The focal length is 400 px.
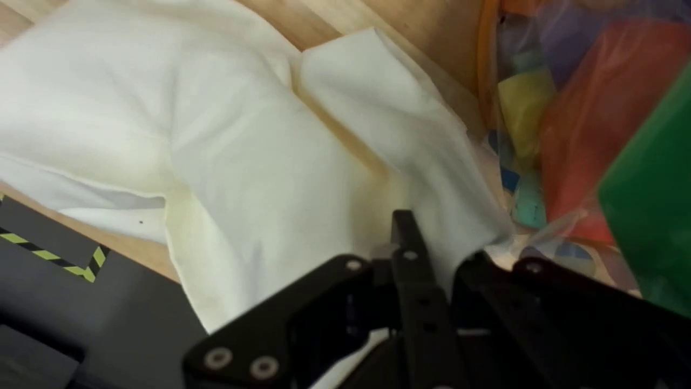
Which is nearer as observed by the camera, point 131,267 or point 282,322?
point 282,322

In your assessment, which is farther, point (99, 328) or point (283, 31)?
point (99, 328)

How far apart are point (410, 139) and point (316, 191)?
0.048 metres

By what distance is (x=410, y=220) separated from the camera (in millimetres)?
156

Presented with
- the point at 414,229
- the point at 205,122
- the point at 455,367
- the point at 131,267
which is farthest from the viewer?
the point at 131,267

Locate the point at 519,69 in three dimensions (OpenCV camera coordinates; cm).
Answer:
(12.5, -9.0, 28.6)

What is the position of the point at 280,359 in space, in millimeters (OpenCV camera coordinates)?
(-14, 35, 85)

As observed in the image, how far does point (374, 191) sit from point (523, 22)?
19.2cm

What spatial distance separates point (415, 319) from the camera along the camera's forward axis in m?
0.090

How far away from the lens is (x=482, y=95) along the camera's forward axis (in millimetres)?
310

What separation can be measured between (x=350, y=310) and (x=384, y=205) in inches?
2.64

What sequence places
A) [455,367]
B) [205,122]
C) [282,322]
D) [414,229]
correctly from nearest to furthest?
[455,367]
[282,322]
[414,229]
[205,122]

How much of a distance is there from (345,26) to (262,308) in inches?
9.67

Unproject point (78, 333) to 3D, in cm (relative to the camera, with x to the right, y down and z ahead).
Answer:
(-129.9, 67.6, 192.7)

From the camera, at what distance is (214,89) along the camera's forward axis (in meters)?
0.199

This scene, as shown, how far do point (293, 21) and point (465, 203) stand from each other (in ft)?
0.690

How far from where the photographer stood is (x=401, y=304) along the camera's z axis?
0.095 metres

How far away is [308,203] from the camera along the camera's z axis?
182 mm

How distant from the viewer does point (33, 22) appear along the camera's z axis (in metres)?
0.299

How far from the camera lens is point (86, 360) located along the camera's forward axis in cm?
201.5

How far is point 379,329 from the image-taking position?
0.125 m

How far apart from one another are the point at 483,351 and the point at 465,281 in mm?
28
